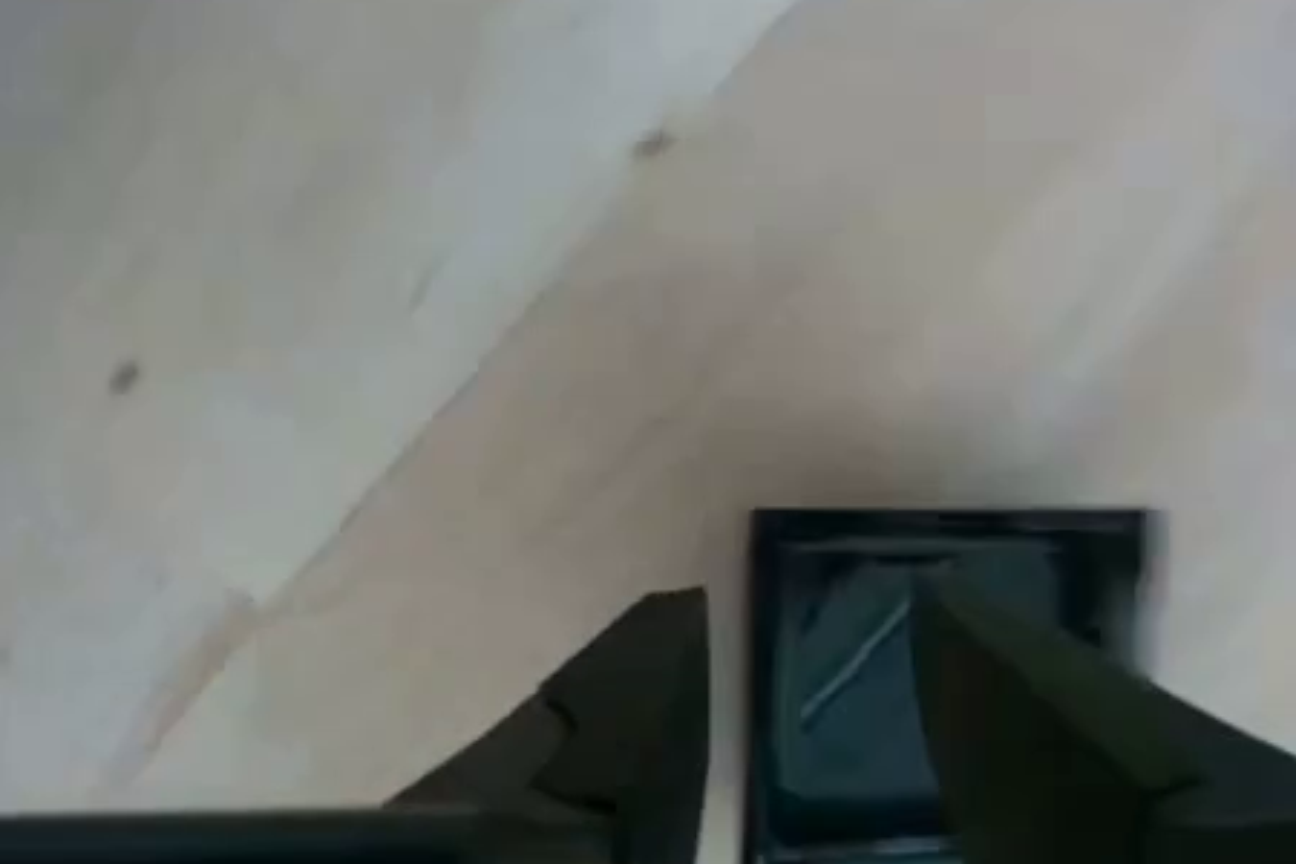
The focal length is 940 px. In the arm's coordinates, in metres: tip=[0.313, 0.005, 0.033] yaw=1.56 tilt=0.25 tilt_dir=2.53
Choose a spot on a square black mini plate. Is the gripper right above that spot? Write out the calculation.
Square black mini plate: pixel (845, 819)
Where the gripper would land: (751, 532)
Gap right in the image ~ 0.015 m
Gap up in the image ~ -0.047 m
Image right, in the arm's axes = (cos(yaw), sin(yaw)) = (cos(1.56), sin(1.56)) = (0.011, 1.000)
Image up, in the arm's axes = (-sin(yaw), cos(yaw)) = (-1.000, 0.011)
Move = gap right * image right + gap up * image up = 0.015 * (0.011, 1.000) + (-0.047) * (-1.000, 0.011) = (0.047, 0.014) m
Target = tip + move = (0.313, 0.005) + (0.047, 0.014) = (0.360, 0.019) m
Distance to move = sqrt(0.047**2 + 0.014**2) = 0.049 m
Lined up (within 0.02 m)? 0.049 >= 0.02, so no
